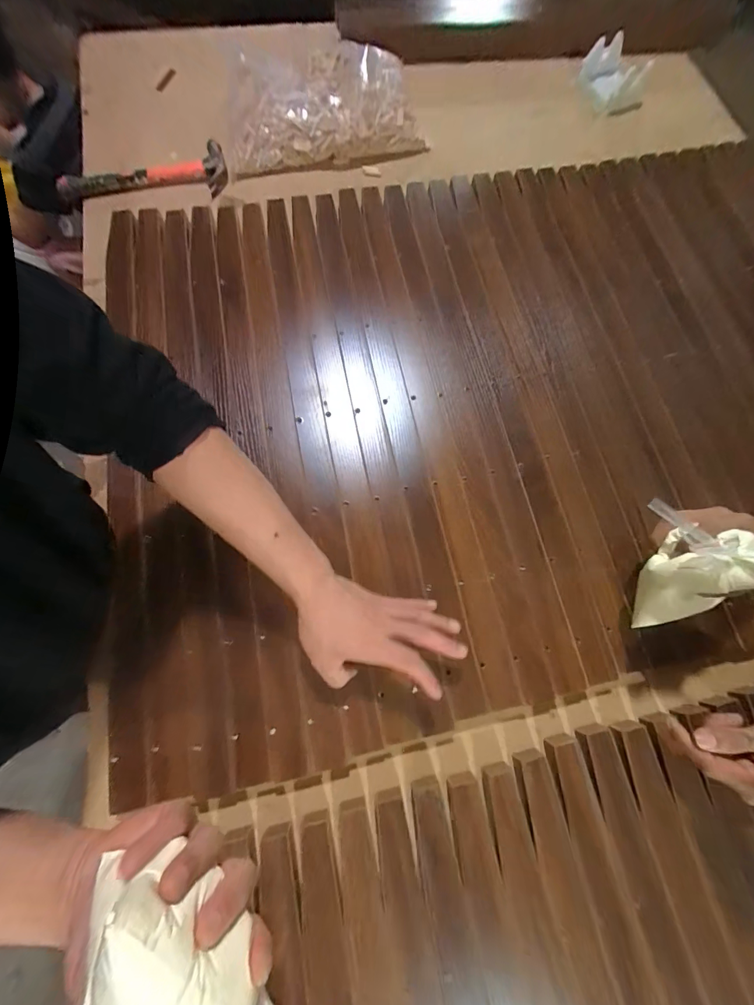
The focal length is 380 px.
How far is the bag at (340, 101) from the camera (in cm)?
65.0
